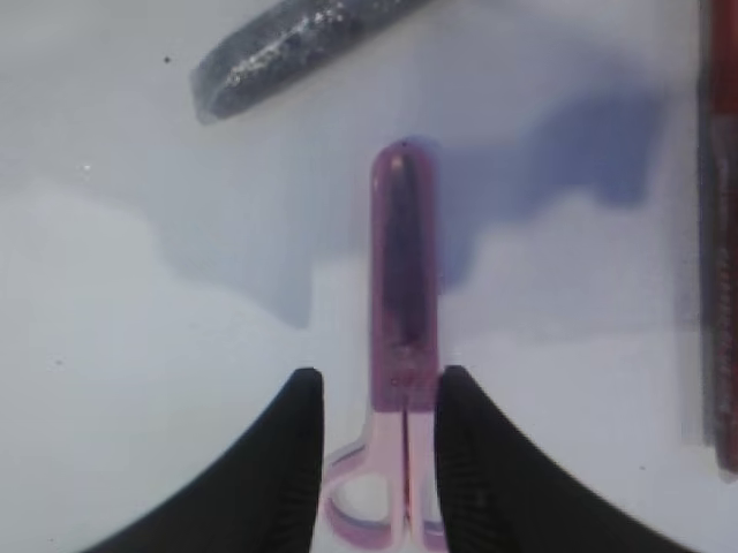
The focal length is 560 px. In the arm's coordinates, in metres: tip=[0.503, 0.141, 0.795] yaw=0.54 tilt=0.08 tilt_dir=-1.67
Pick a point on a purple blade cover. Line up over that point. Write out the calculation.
Purple blade cover: pixel (404, 323)
Where the gripper would land: (384, 336)
Gap right in the picture ≈ 0.005 m
Gap up in the picture ≈ 0.005 m
Picture right, in the arm's axes = (cos(yaw), sin(yaw)) = (cos(0.54), sin(0.54)) = (0.858, 0.514)
Picture up, in the arm's axes = (-sin(yaw), cos(yaw)) = (-0.514, 0.858)
Move = gap right * picture right + gap up * picture up = 0.005 * (0.858, 0.514) + 0.005 * (-0.514, 0.858) = (0.002, 0.007) m
Target = tip + move = (0.503, 0.141) + (0.002, 0.007) = (0.505, 0.148) m
Distance to move = sqrt(0.002^2 + 0.007^2) = 0.007 m
Lined up before the move (within 0.02 m)? 0.007 < 0.02, so yes
